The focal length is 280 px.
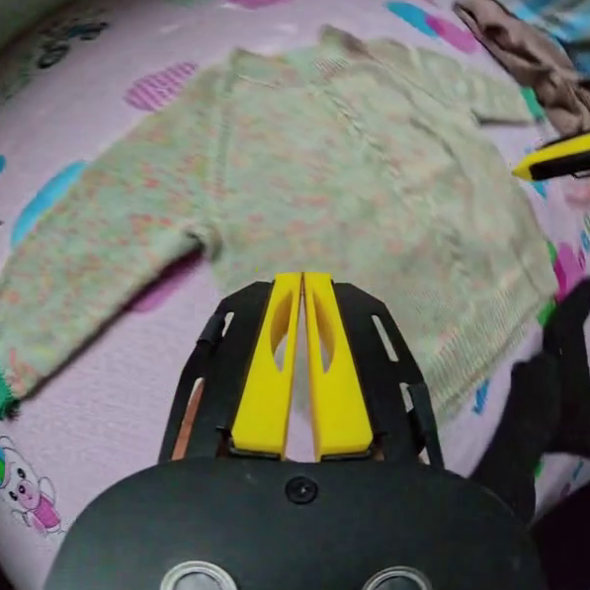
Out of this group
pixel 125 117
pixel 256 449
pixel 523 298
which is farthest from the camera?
pixel 523 298

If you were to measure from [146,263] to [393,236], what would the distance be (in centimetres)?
21.1

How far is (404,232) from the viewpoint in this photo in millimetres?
240

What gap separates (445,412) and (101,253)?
345 mm

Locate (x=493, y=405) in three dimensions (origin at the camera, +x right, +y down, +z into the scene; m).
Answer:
(0.221, 0.126, 0.251)

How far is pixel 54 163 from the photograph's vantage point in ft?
0.649

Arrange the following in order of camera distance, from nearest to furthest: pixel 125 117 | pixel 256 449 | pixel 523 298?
pixel 256 449 → pixel 125 117 → pixel 523 298

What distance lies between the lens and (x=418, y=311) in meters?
0.237

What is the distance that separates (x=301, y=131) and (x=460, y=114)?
24.4 cm

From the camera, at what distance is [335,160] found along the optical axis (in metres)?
0.239

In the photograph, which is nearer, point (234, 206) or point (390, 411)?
point (390, 411)

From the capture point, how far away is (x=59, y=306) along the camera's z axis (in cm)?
18.9

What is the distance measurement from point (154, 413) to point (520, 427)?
342 millimetres

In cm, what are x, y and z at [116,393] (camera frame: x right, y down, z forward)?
(-14.6, 8.3, 19.3)

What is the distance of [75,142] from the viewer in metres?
0.203

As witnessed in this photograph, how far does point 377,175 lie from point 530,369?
0.841 feet

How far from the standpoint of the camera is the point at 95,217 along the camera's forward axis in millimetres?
201

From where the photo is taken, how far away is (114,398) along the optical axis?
192mm

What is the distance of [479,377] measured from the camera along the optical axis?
249 mm

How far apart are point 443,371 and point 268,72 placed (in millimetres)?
360

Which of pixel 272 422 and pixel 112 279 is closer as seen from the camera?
pixel 272 422

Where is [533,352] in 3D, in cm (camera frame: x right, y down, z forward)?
(29.8, 7.6, 27.0)

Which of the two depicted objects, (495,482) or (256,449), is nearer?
(256,449)
